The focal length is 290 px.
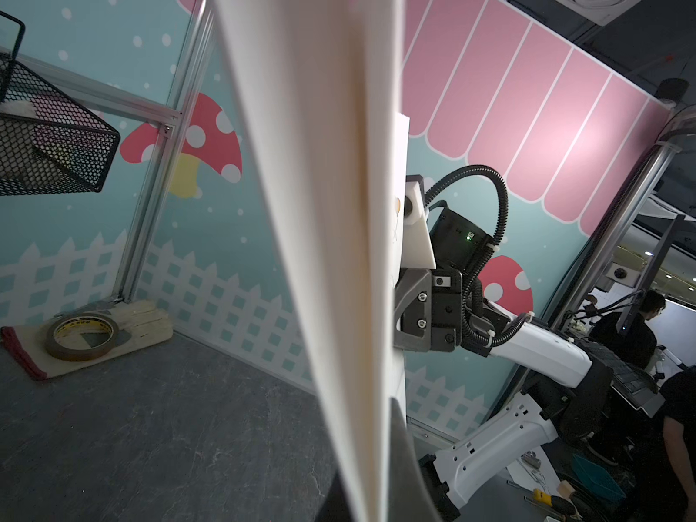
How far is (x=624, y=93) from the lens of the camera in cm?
56.6

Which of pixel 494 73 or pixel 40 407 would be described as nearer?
pixel 40 407

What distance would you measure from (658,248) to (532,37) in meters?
0.462

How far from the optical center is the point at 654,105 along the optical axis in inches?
22.23

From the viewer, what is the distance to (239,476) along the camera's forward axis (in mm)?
507

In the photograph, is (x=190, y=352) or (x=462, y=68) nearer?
(x=462, y=68)

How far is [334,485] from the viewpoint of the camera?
0.067m

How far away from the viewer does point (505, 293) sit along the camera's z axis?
0.686 metres

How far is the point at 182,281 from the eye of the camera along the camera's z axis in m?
0.788

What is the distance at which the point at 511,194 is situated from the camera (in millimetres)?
635

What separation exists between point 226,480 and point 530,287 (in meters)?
0.717

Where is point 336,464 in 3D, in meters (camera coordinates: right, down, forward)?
(-0.002, 0.045, 0.070)

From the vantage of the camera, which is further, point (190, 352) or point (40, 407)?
point (190, 352)

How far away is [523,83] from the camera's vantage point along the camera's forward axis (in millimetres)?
584

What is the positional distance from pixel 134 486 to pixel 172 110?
0.644 metres

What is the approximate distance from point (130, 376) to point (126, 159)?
0.406m

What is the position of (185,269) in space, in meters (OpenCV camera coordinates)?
(-0.407, 0.020, 0.780)
